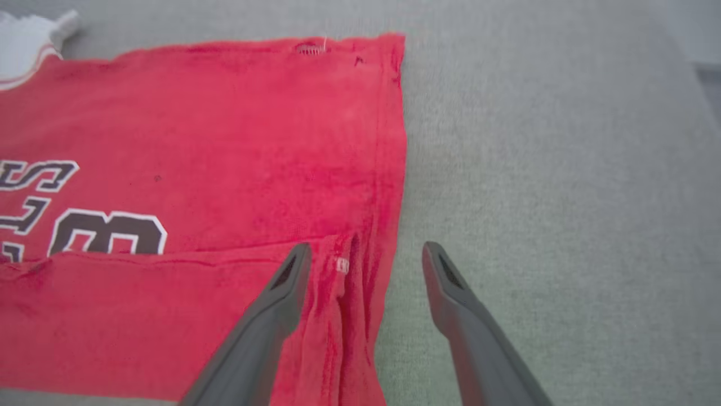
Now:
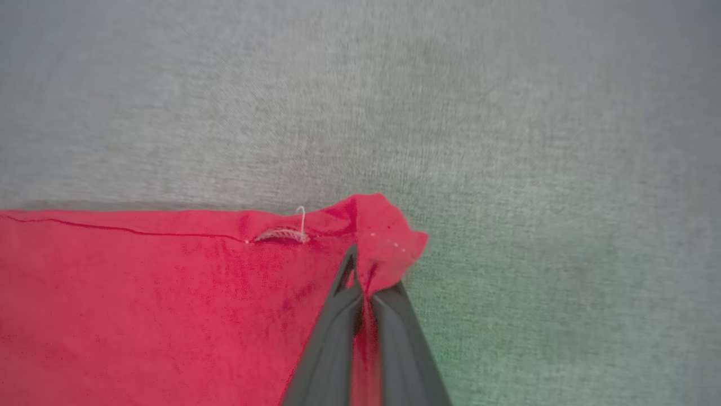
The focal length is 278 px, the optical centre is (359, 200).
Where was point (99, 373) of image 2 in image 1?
[175, 128]
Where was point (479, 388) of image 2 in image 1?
[422, 129]
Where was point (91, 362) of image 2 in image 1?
[170, 124]
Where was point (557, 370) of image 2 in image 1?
[470, 120]
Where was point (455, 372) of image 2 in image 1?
[406, 122]
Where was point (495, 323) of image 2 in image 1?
[430, 99]
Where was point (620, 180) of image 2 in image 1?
[501, 38]
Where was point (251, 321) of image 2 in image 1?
[281, 93]
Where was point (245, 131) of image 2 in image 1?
[280, 22]
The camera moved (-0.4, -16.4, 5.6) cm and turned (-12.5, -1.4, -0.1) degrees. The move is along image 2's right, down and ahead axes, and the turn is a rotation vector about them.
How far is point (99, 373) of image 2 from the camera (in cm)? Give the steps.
Match in image 1: (175, 128)
Lens distortion: too large to triangulate
Estimated depth ≈ 11.6 cm
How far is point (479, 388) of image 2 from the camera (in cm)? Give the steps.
Match in image 1: (422, 129)
Lens distortion: small
Corrected for the turn = (422, 129) rotated by (12.5, 1.4, 0.1) degrees = (435, 59)
Shift in y = 59 − 388 = -329 px
Pixels from centre = 59 − 200 = -141 px
Depth = (focal length × move down − pixels from centre × move ahead) ÷ shift = (278 × (-16.4) − (-141) × 5.6) ÷ (-329) = (-4559.2 − (-789.6)) ÷ (-329) = -3769.6 ÷ (-329) = 11.5 cm
